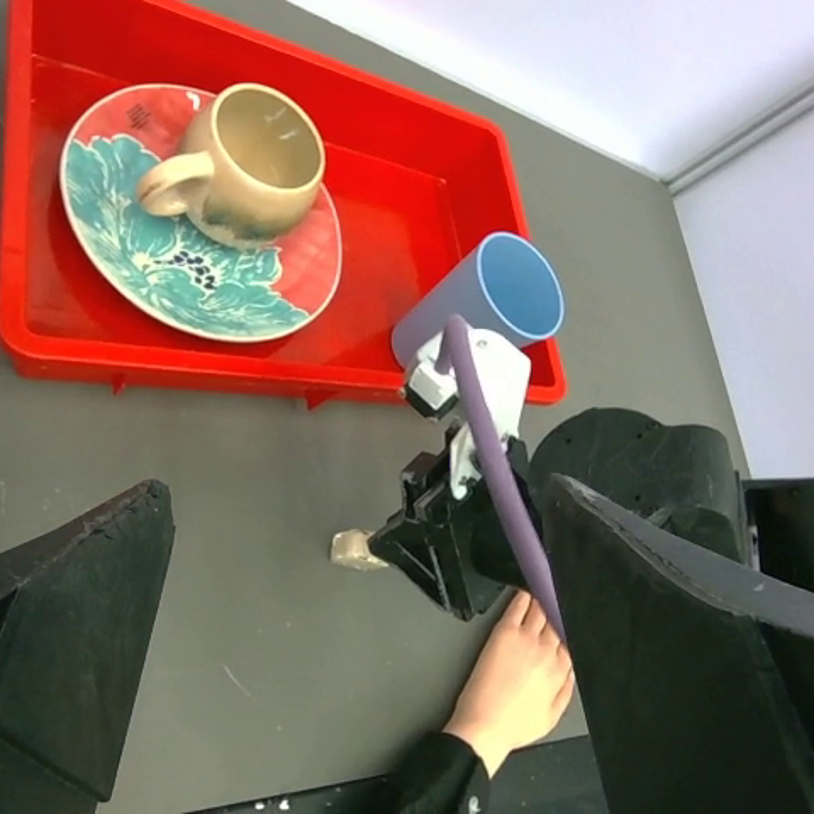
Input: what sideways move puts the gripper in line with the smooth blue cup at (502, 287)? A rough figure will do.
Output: Right 12 cm
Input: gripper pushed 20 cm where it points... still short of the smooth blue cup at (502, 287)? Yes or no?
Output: Yes
